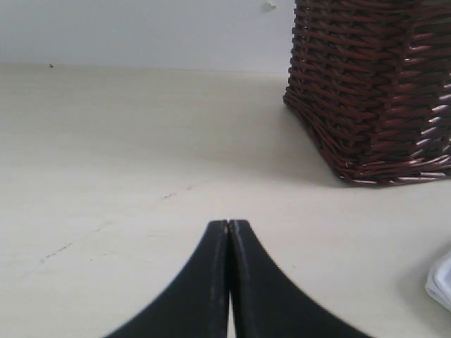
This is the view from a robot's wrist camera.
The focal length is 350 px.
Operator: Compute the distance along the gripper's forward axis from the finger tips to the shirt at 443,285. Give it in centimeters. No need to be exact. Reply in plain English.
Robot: Along the gripper's pointing direction, the shirt at 443,285 lies ahead of the fingertips by 15 centimeters.
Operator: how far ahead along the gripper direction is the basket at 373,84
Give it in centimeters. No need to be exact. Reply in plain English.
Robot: Moving straight along its axis, the tool tip reaches the level of the basket at 373,84 after 25 centimeters.
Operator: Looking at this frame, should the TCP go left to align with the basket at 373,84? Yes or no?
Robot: No
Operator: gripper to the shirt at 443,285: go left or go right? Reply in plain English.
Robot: Horizontally, the shirt at 443,285 is offset from the gripper to the right.
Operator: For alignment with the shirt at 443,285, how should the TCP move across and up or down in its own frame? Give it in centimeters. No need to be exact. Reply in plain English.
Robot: To line the gripper up with the shirt at 443,285 in its own frame, it should move 19 centimeters to the right and 15 centimeters down.
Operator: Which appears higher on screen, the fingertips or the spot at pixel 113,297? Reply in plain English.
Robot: In the photo, the fingertips appear higher than the spot at pixel 113,297.
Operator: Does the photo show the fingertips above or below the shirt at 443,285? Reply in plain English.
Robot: The fingertips appear above the shirt at 443,285 in the photo.
